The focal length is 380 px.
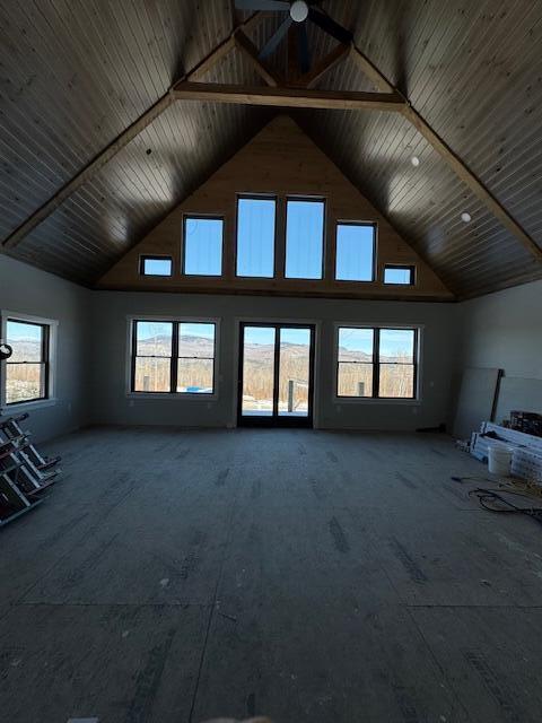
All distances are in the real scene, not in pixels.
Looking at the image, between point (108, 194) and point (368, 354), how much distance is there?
5.74 metres

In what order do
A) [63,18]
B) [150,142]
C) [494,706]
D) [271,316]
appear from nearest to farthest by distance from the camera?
[494,706] → [63,18] → [150,142] → [271,316]

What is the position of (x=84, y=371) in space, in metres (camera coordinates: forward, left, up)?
(7.74, 3.81, -0.20)

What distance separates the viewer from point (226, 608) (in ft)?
7.61

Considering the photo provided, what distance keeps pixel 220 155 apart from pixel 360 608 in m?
7.53

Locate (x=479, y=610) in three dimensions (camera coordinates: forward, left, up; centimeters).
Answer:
(236, -130, -155)

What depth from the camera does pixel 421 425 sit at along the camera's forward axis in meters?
8.16

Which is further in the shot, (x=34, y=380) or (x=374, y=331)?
(x=374, y=331)

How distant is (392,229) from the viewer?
785cm

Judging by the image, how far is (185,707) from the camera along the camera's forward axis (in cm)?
166

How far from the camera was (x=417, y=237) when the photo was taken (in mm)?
7398

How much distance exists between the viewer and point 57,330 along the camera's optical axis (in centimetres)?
672

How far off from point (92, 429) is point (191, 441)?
87.3 inches

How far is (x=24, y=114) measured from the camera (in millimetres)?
3689

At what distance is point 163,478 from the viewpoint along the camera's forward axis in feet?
15.4

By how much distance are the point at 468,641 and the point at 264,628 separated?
3.68ft

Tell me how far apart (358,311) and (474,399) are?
112 inches

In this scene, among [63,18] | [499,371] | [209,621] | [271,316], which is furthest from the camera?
[271,316]

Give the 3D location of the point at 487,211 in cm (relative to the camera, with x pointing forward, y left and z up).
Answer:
(548, -312, 216)

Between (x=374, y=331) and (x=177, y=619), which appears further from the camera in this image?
(x=374, y=331)

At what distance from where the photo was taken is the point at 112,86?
4145 millimetres

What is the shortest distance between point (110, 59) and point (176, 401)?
5.70 meters

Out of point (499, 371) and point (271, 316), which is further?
point (271, 316)
